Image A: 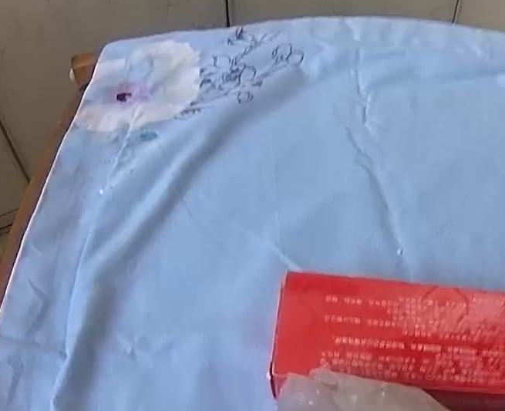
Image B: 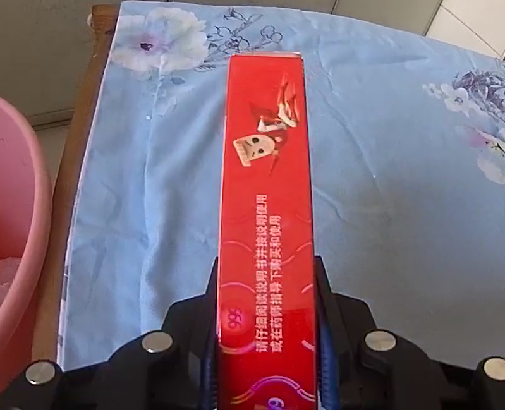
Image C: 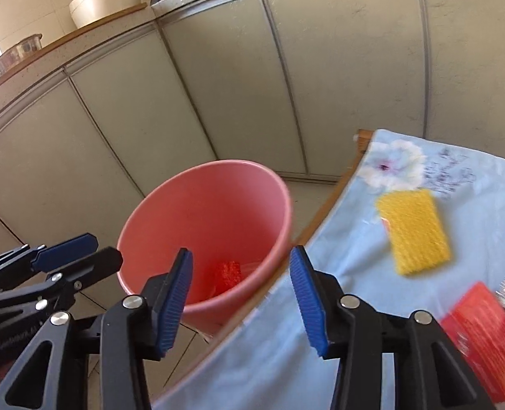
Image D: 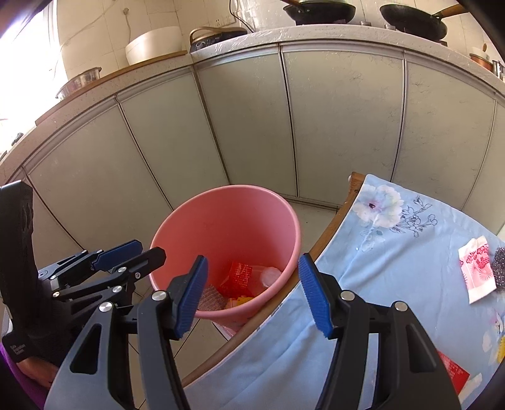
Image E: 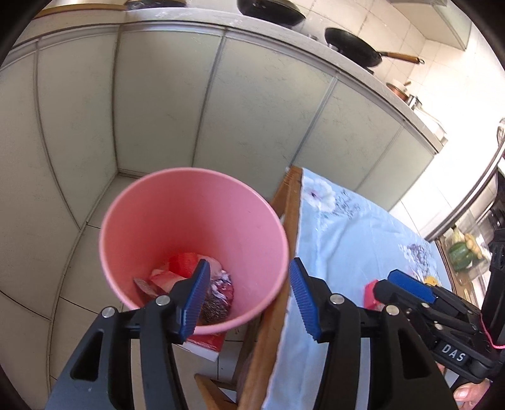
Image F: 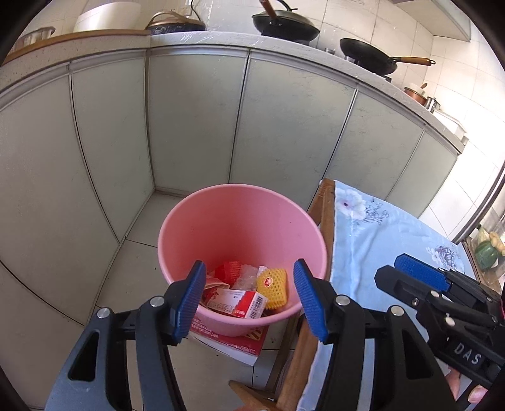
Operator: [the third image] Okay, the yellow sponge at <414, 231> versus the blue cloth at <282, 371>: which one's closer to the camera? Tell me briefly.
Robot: Going with the blue cloth.
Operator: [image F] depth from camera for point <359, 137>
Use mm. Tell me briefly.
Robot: 647 millimetres from the camera.
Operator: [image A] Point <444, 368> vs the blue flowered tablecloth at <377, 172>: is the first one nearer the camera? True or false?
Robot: true
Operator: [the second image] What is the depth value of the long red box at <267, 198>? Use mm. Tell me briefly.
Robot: Maybe 99 millimetres.
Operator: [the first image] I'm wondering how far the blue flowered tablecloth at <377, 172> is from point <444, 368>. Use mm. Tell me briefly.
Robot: I get 118 millimetres.
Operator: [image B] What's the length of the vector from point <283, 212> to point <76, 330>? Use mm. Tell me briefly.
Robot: ~114 millimetres
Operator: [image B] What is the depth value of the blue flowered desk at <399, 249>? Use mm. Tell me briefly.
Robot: The blue flowered desk at <399, 249> sits about 222 millimetres away.
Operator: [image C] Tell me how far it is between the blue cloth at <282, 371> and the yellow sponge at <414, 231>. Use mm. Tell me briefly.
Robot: My estimate is 158 millimetres.
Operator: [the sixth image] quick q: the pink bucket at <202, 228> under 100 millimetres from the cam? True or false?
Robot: false
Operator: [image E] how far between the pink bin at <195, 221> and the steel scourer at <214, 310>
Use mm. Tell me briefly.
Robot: 165 millimetres or so.
